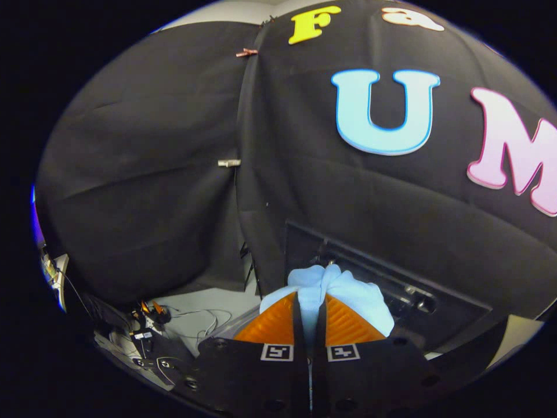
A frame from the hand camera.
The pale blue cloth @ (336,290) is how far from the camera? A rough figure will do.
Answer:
Roughly 13 cm from the viewpoint.
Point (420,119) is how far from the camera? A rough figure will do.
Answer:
Roughly 33 cm from the viewpoint.
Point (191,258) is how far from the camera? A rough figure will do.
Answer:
Roughly 98 cm from the viewpoint.
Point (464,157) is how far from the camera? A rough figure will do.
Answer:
Roughly 27 cm from the viewpoint.
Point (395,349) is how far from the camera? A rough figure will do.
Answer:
Roughly 5 cm from the viewpoint.
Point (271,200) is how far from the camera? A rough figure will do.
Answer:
Roughly 88 cm from the viewpoint.
